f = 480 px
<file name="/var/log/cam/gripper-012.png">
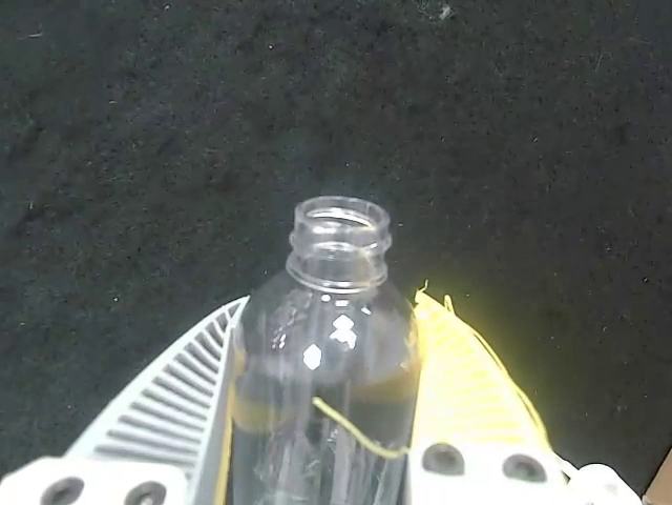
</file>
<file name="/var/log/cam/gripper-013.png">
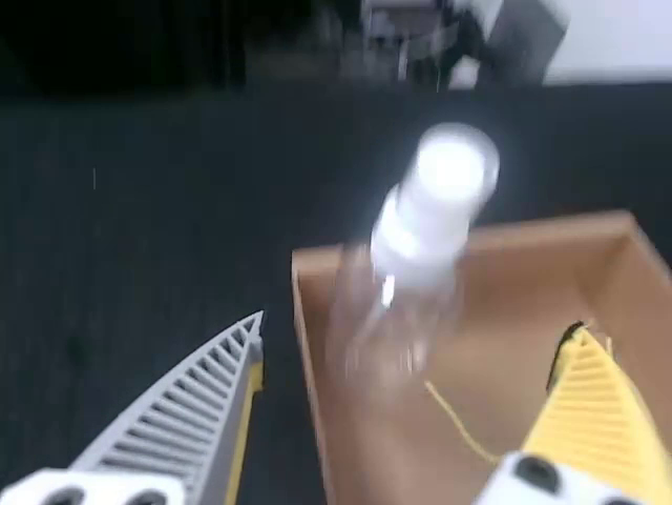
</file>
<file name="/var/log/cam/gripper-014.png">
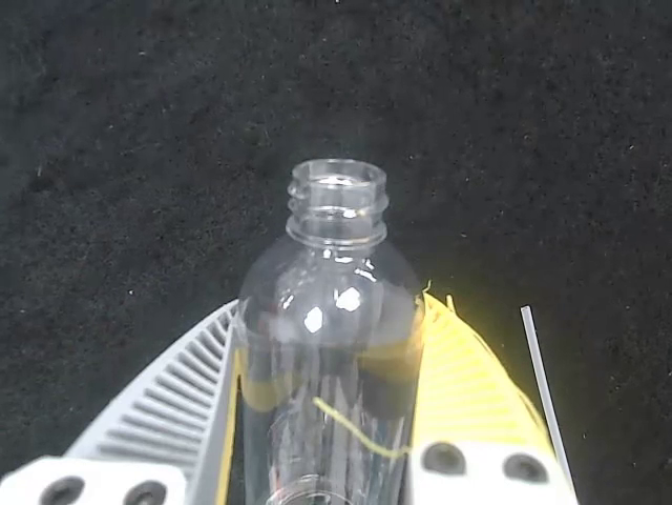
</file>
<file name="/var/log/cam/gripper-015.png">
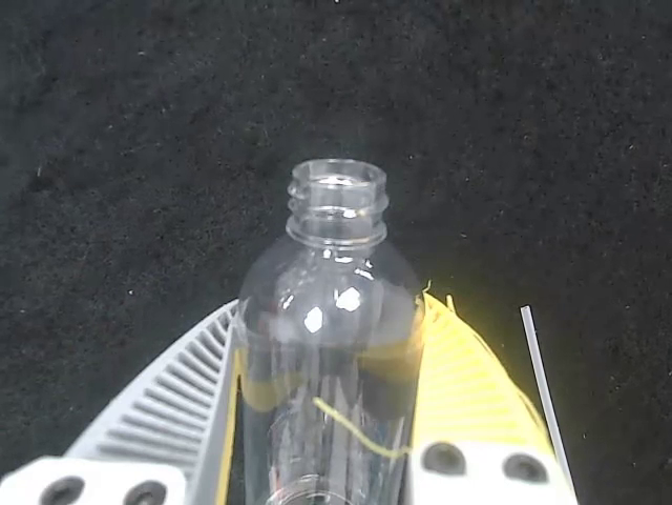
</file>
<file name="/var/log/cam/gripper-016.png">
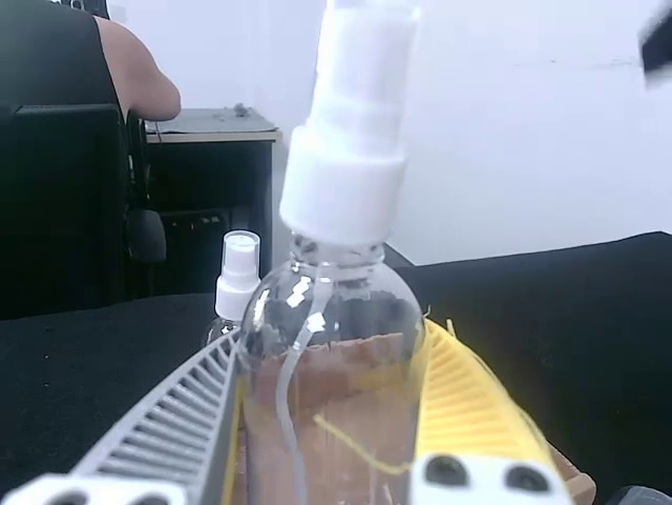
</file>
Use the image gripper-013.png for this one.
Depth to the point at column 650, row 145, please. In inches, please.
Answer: 12.6 inches
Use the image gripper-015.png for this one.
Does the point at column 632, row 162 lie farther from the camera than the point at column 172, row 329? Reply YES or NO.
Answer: YES
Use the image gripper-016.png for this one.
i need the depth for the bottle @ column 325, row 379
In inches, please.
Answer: 3.7 inches
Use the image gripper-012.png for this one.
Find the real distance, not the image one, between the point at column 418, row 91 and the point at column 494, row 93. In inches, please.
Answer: 1.5 inches
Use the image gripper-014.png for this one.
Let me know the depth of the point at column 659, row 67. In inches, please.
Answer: 7.8 inches
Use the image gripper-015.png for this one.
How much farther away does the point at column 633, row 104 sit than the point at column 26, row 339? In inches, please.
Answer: 1.7 inches
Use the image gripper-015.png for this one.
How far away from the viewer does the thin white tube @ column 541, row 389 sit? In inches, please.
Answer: 7.1 inches
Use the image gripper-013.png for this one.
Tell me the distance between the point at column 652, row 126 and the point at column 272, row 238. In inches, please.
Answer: 10.8 inches
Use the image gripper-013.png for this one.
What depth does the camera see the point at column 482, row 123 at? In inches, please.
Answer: 12.8 inches
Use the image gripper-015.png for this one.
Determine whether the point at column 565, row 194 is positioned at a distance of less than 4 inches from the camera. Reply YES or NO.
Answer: NO
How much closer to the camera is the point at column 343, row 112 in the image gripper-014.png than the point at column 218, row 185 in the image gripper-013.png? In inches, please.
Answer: 4.4 inches
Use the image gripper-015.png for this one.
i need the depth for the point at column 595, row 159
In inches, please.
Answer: 7.5 inches
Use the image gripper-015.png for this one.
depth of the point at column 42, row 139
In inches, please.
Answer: 6.0 inches
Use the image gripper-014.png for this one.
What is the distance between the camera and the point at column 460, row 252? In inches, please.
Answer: 7.0 inches
